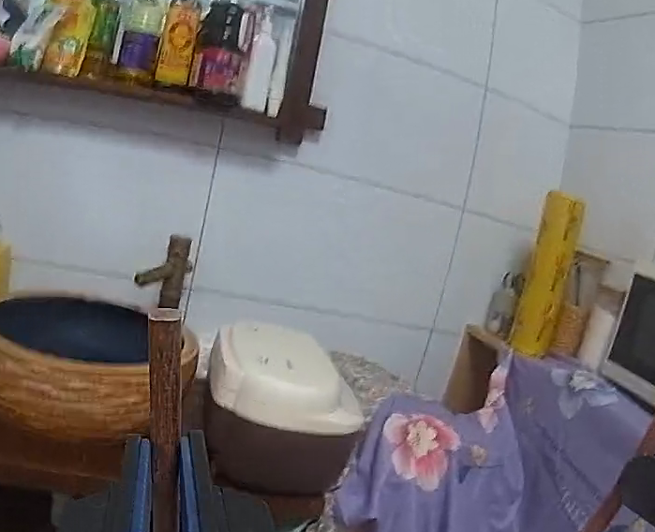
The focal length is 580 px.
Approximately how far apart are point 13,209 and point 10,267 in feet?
0.40

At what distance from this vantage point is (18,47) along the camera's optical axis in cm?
88.8

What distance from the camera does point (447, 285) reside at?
1.38m

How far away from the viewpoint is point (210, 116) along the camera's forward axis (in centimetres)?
111.8

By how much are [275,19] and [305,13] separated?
2.50 inches

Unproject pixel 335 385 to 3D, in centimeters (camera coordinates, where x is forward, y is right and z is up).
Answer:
(80.2, 1.5, -16.6)

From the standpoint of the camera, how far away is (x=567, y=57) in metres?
1.39

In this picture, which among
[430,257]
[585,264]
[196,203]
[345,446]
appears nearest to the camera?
[345,446]

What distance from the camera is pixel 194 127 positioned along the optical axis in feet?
3.65

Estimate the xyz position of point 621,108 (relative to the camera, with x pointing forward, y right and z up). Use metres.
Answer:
(1.250, 0.748, 0.382)

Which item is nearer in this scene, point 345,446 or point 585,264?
point 345,446

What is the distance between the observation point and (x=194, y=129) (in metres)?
1.11

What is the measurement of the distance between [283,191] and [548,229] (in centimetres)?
59.1

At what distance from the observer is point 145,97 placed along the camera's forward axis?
1.02m

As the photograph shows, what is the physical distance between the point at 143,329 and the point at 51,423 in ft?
1.03

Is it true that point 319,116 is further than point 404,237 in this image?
No

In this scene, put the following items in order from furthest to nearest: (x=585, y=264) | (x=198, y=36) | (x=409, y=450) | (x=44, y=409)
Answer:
(x=585, y=264) → (x=198, y=36) → (x=409, y=450) → (x=44, y=409)

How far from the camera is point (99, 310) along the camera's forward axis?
1.01 metres

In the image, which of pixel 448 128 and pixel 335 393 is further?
pixel 448 128

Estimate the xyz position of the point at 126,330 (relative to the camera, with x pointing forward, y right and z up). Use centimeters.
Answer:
(100.4, -36.5, -11.8)

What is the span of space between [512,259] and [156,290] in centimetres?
88.3

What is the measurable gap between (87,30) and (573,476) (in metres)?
1.21

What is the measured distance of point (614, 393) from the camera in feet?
3.27
